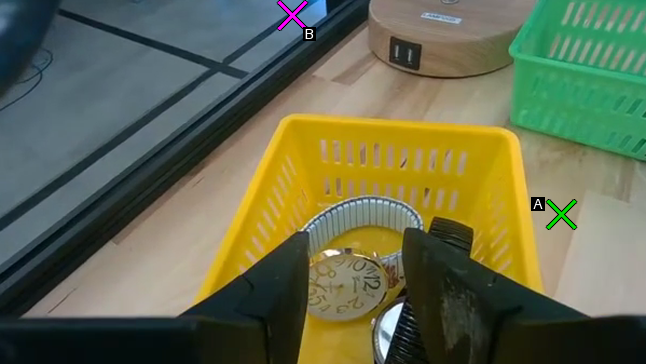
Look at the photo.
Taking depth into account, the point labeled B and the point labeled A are 243.1 cm apart.
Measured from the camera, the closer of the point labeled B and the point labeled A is the point labeled A.
